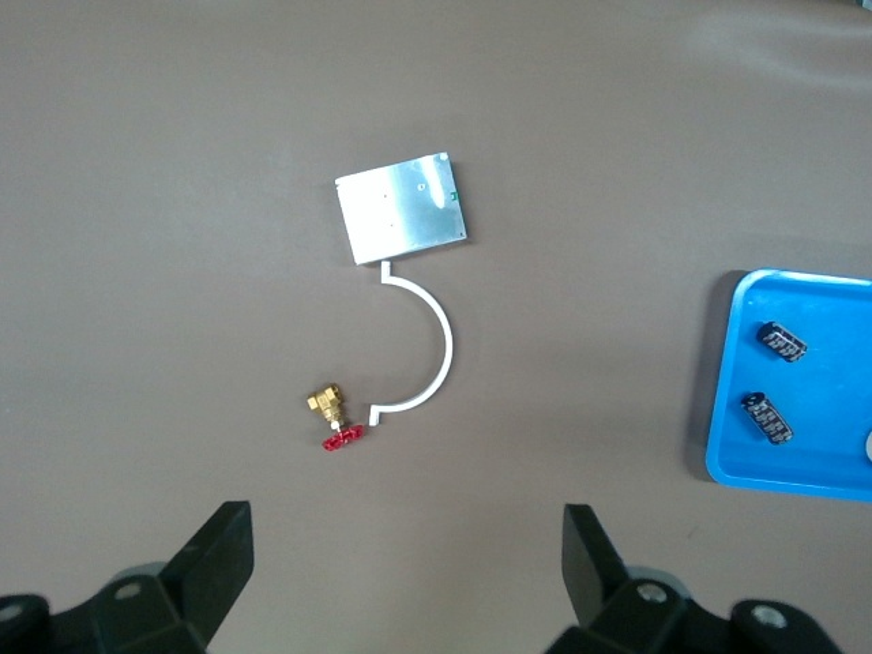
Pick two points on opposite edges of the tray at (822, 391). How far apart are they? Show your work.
True size ~ 26.0 cm
Edge pixels: (787, 491), (811, 274)
Apparent size = sqrt((811 - 787)**2 + (491 - 274)**2) = 218 px
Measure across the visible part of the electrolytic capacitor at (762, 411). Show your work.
True size ~ 7.1 cm
Edge pixels: (748, 393), (785, 440)
Apparent size = sqrt((785 - 748)**2 + (440 - 393)**2) = 60 px
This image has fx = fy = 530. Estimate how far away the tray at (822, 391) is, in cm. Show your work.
Distance from the camera = focal length * true size / apparent size = 530 * 26.0 / 218 = 63.2 cm
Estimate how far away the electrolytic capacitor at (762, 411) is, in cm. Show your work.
Distance from the camera = focal length * true size / apparent size = 530 * 7.1 / 60 = 62.7 cm
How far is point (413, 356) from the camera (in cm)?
64.9
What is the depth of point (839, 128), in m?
0.615
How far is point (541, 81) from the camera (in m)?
0.613
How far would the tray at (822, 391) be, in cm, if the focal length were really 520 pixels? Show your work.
Distance from the camera = focal length * true size / apparent size = 520 * 26.0 / 218 = 62.0 cm
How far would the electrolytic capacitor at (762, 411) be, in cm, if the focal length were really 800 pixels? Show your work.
Distance from the camera = focal length * true size / apparent size = 800 * 7.1 / 60 = 94.7 cm
